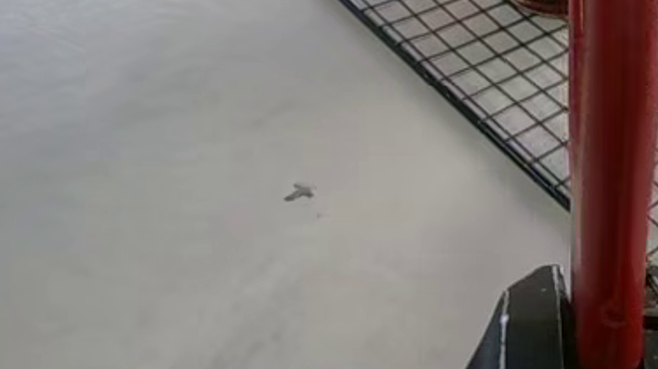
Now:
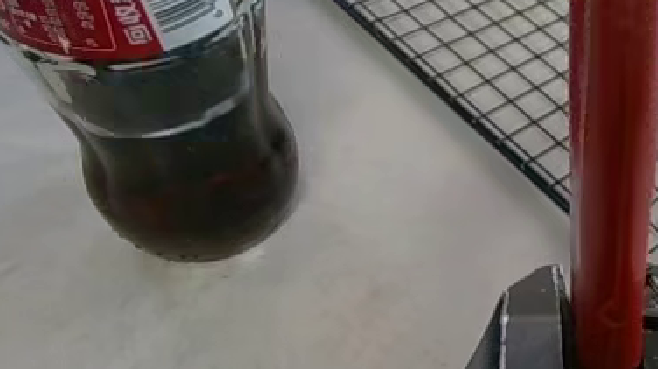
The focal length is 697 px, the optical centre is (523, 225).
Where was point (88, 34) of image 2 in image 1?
moved
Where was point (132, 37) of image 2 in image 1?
moved
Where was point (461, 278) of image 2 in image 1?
hidden
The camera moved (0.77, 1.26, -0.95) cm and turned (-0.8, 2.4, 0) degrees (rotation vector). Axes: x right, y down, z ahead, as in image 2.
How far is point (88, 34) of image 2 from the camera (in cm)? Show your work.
Same point in image 1: it moved, so can't triangulate
Depth ≈ 13.5 cm
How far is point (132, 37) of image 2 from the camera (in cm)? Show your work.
Same point in image 1: it moved, so can't triangulate
Depth ≈ 13.8 cm
